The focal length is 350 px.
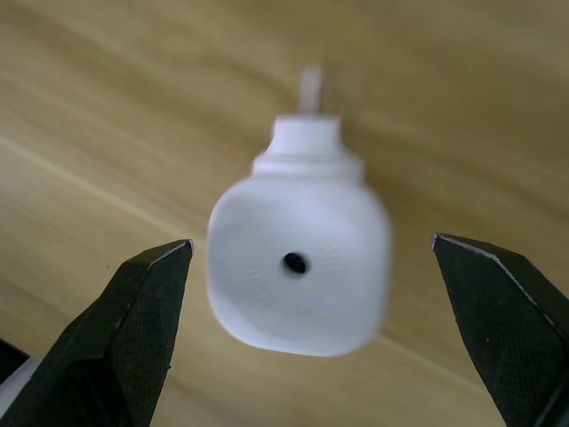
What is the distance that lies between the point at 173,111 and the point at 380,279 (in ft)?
0.28

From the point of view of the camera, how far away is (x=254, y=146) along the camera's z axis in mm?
115

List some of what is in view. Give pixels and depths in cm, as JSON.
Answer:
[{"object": "white rounded mosquito repellent heater", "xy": [298, 268], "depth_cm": 9.3}]

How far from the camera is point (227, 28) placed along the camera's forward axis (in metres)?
0.11

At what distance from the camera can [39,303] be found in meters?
0.14

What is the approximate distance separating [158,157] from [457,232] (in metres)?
0.10

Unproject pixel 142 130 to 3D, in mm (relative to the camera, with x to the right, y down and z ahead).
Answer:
(-50, -28, 121)

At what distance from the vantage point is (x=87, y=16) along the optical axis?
0.384 feet

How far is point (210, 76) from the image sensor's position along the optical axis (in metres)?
0.11

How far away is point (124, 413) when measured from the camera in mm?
61

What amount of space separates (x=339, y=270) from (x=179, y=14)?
0.312 ft

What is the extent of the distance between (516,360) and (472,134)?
0.06m

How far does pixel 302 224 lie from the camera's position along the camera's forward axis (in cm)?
8.7

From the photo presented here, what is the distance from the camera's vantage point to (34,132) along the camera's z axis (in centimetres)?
12.9

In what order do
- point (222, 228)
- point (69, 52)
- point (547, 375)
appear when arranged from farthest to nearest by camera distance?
point (69, 52)
point (222, 228)
point (547, 375)

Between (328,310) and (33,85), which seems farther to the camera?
(33,85)

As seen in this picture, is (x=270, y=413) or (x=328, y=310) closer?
(x=328, y=310)

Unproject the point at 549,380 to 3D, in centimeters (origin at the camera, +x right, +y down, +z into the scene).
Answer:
(4.5, 2.9, 5.9)
